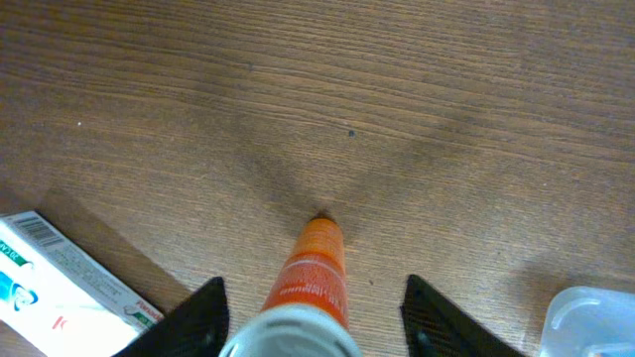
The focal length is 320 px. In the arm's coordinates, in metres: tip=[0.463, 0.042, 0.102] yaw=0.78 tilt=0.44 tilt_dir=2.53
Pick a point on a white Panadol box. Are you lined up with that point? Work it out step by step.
White Panadol box: pixel (80, 315)
Spot straight below the gripper: (315, 293)
Error right in the image: about -0.148 m
Error up in the image: about -0.052 m
Image right, in the arm's axes = (cos(yaw), sin(yaw)) = (cos(0.78), sin(0.78)) = (0.711, 0.703)
Image up, in the arm's axes = (-sin(yaw), cos(yaw)) = (-0.703, 0.711)
Move = error right * image right + error up * image up = -0.148 * (0.711, 0.703) + (-0.052) * (-0.703, 0.711) = (-0.069, -0.141) m
New position = tip + move = (0.463, 0.042) + (-0.069, -0.141) = (0.394, -0.099) m
Length of the move = sqrt((-0.069)^2 + (-0.141)^2) = 0.157 m
Lined up (within 0.02 m)? 0.157 >= 0.02, so no
